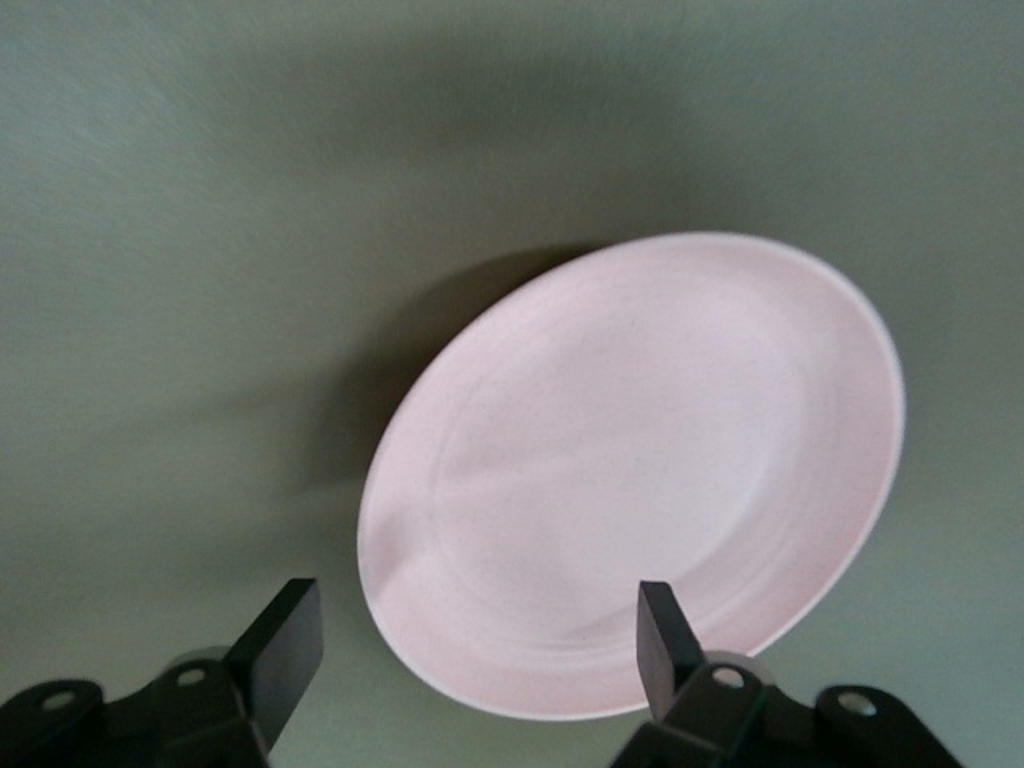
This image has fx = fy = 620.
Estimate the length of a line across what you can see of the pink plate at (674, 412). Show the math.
Real size: about 19.6 cm
Edge pixels: (367, 596), (894, 348)
Size in pixels = sqrt((894 - 367)^2 + (596 - 348)^2) = 582 px
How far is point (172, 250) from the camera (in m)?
0.174
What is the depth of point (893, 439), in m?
0.230
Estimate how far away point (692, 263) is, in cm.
20.2
